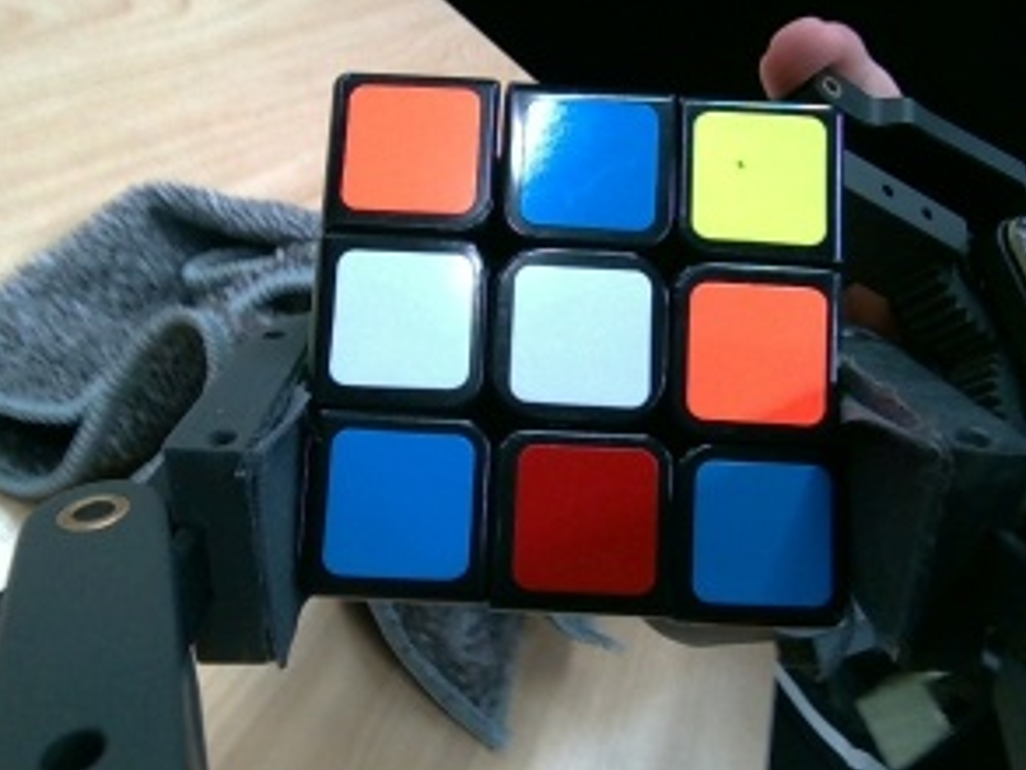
<question>Does the scrambled puzzle cube fit in 2 cm of space side to side? Return a boolean.</question>
<answer>false</answer>
<question>how far is it the scrambled puzzle cube seen at <576, 337> to the grey knitted cloth seen at <50, 383>
I need it in cm.</question>
<answer>13.9</answer>
